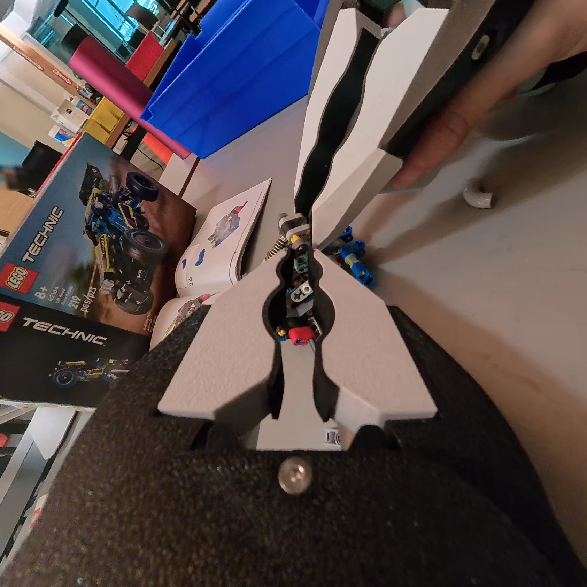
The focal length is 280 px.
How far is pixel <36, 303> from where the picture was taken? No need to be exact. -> The camera is 23 cm from pixel <36, 303>.
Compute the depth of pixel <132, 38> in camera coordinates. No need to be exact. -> Roughly 446 cm.
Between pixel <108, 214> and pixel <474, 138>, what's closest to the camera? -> The closer one is pixel <474, 138>.
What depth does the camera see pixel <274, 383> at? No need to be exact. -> 7 cm from the camera.
